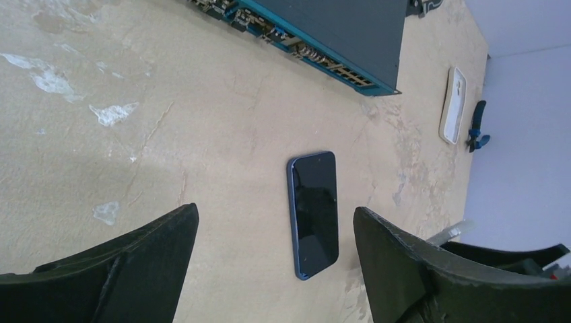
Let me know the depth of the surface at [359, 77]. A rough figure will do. Roughly 35 centimeters.
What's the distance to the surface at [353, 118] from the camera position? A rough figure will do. Roughly 39 centimeters.
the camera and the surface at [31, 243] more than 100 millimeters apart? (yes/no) Yes.
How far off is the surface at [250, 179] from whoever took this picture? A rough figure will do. Roughly 29 centimeters.
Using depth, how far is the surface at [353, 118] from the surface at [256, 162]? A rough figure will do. Roughly 17 centimeters.
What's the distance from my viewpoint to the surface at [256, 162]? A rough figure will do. Roughly 29 centimeters.
